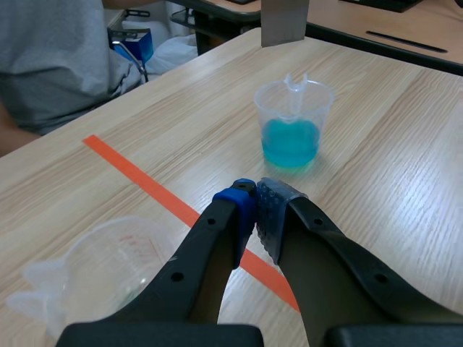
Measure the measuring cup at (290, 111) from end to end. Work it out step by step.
True size: about 11.4 cm
Opposite edges: (274, 163), (299, 83)
Apparent size = sqrt((299 - 274)^2 + (163 - 83)^2) = 84 px
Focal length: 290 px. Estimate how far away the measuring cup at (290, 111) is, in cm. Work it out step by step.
Distance = focal length * true size / apparent size = 290 * 11.4 / 84 = 39.4 cm
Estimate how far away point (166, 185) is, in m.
0.369
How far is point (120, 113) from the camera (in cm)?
48.6
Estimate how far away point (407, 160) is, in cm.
38.0
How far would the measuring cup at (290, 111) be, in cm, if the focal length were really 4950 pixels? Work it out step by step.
Distance = focal length * true size / apparent size = 4950 * 11.4 / 84 = 671.8 cm
